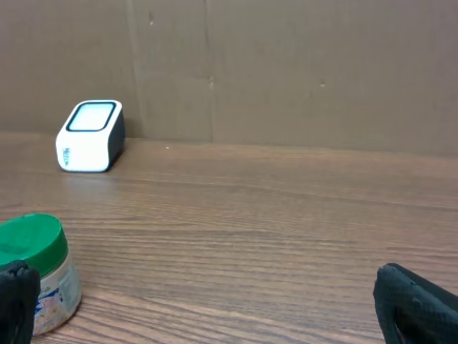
To crop the white barcode scanner out of the photo while keeping the round green lid, which edge should you trim from: top or bottom?
top
Which half of the frame is the better place to drop a tool that must not touch the white barcode scanner, right or left?
right
